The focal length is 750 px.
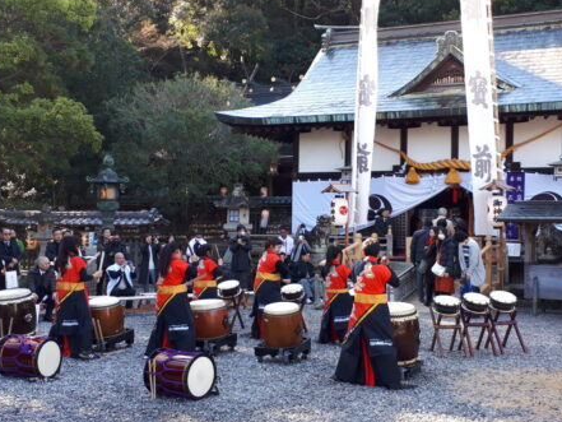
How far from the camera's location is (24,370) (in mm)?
8126

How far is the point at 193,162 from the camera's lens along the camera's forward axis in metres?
22.1

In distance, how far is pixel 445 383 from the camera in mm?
7989

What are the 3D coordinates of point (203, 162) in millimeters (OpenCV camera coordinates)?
(-2255, -1413, 22022)

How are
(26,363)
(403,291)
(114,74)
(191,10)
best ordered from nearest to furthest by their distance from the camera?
1. (26,363)
2. (403,291)
3. (114,74)
4. (191,10)

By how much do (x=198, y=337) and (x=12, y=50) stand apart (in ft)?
42.2

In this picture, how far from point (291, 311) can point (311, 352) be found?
42.2 inches

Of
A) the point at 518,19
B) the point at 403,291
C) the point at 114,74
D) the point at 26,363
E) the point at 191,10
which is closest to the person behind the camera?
the point at 26,363

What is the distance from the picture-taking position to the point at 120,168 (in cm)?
2373

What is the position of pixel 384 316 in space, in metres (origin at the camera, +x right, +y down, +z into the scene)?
(1.07, 1.10, 7.78)

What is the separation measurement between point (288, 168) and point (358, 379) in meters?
19.0

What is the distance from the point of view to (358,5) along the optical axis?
33330 millimetres

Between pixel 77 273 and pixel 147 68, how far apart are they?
25584mm

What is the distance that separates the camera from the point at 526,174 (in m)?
18.5

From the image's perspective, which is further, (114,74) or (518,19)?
(114,74)

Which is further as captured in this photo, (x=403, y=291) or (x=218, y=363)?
(x=403, y=291)

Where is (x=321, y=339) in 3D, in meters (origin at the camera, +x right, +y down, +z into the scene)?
(0.56, 1.76, 10.29)

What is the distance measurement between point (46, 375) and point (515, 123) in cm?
1420

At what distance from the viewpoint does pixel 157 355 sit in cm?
732

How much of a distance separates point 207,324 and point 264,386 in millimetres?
1792

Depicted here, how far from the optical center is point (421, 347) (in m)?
10.0

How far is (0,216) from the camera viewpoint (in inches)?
753
